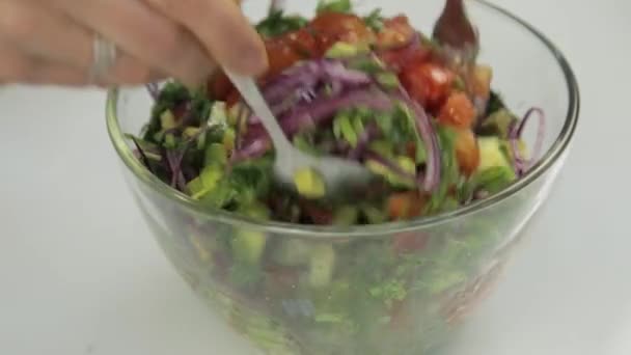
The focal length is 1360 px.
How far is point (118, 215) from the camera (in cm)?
83.1
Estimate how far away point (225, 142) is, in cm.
70.6
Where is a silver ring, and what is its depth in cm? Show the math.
Position in the image: (103, 57)
Opposite edges: (98, 79), (105, 38)
Size in the image = √((105 - 98)² + (79 - 38)²) = 42 px
Real size ≈ 1.8 cm
Depth = focal length · real size / size in the image = 1360 · 1.8 / 42 = 58.3 cm
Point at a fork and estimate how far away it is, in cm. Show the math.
Position in the image: (295, 156)
Opposite edges: (226, 74), (344, 187)
Size in the image = √((344 - 226)² + (187 - 74)²) = 163 px
Real size ≈ 8.0 cm
Depth = focal length · real size / size in the image = 1360 · 8.0 / 163 = 66.7 cm
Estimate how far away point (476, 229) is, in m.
0.647
